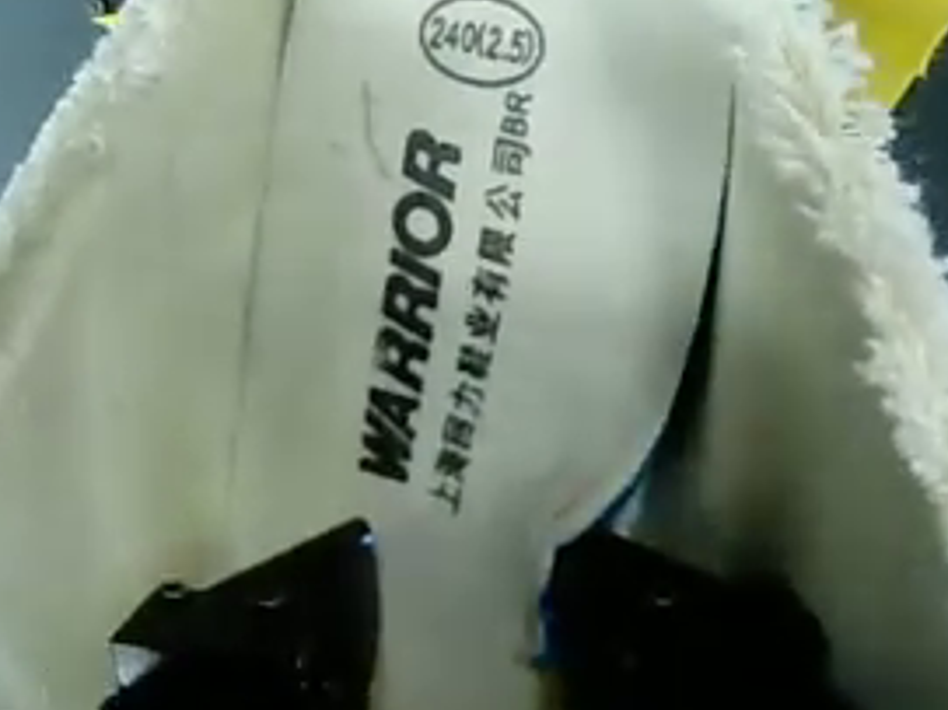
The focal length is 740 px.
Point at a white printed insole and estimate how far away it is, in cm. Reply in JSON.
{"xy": [498, 145], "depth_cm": 9.2}
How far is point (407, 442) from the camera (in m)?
0.101
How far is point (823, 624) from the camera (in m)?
0.069
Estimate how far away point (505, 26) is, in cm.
8.9
